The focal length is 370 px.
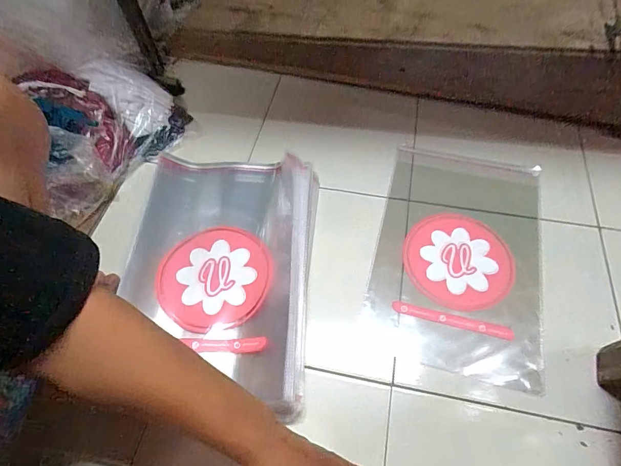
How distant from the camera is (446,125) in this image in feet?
2.44

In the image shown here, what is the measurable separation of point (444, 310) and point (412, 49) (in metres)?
0.60

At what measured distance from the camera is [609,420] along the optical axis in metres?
0.45

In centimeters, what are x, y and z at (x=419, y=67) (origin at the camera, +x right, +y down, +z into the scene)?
(24.9, -37.9, 83.6)

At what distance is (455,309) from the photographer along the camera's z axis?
1.753ft

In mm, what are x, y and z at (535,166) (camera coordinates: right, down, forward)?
(405, -120, 659)

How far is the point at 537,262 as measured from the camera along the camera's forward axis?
55.5 cm

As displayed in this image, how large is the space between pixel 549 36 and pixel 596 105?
9.56 inches

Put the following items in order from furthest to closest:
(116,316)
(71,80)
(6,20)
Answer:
(71,80) → (6,20) → (116,316)

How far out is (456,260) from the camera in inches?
22.48

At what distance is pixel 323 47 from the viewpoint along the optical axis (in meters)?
0.83

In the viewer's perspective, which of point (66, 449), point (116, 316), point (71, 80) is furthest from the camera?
point (71, 80)

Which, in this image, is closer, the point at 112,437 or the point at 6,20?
the point at 112,437

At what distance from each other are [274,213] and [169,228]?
0.637 feet

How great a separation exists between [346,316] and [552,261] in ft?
1.10

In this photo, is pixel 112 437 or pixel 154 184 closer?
pixel 112 437

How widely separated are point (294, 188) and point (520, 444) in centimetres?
46.6

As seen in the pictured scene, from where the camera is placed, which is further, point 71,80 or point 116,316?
point 71,80

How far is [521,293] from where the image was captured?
54.0 centimetres

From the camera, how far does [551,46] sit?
81.6 centimetres

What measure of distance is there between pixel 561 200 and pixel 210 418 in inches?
25.55

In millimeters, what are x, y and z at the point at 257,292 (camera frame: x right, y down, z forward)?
(-76, 84, 520)

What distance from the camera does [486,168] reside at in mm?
656
